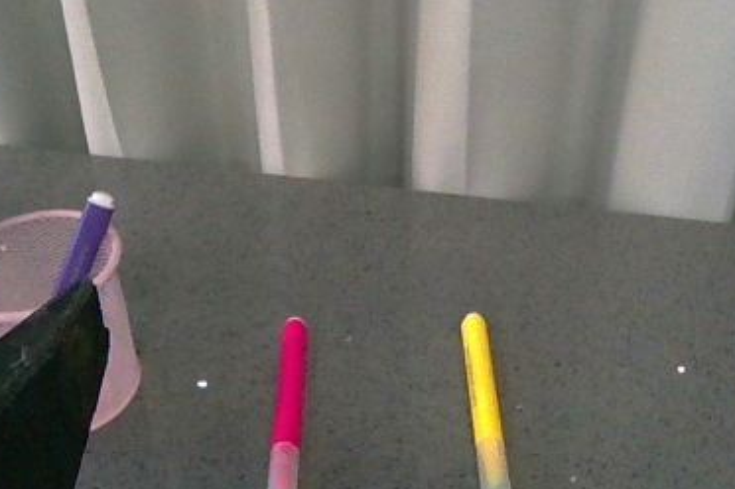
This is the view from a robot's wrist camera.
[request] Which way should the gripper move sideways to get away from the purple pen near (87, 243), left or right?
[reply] Right
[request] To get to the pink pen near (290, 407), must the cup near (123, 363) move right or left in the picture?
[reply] Right
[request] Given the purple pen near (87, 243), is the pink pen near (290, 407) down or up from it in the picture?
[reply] Down
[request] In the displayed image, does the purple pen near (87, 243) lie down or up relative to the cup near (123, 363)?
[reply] Up
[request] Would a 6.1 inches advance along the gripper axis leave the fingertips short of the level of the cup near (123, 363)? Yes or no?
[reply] Yes
